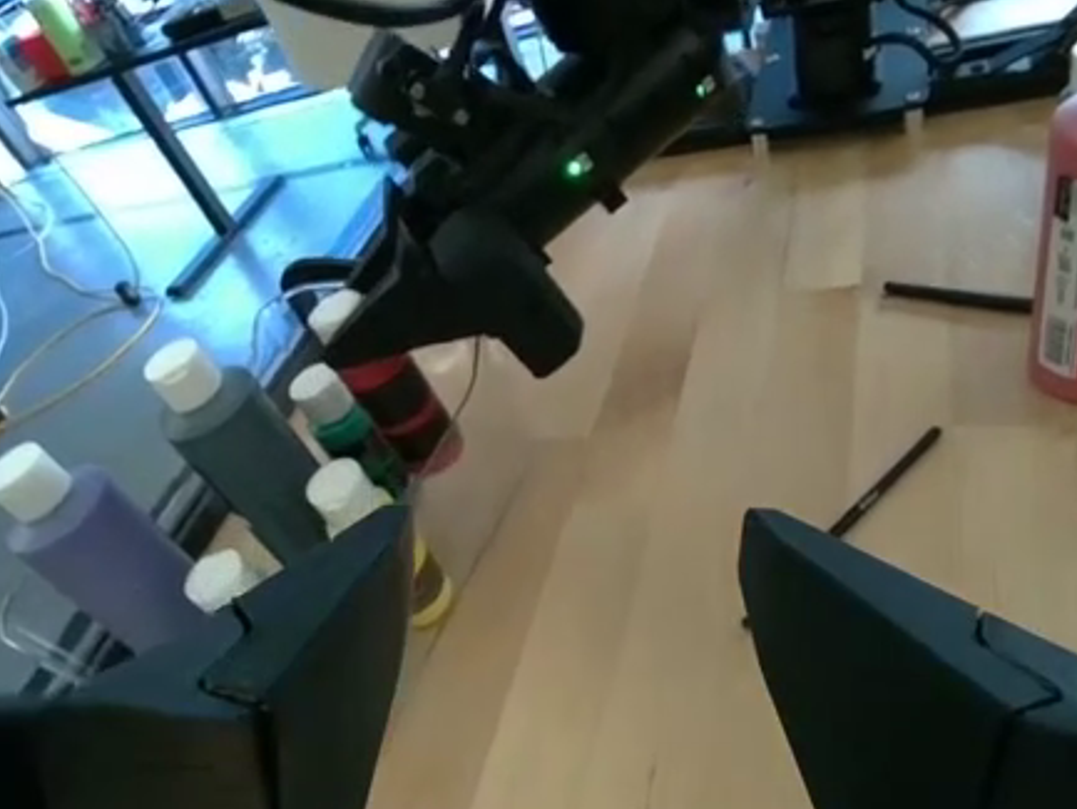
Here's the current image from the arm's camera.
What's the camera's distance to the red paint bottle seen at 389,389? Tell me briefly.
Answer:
It's roughly 41.8 cm from the lens.
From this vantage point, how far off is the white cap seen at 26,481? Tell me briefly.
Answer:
The depth is 33.7 cm.
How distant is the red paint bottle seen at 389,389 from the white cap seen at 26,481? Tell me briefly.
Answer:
approx 16.9 cm
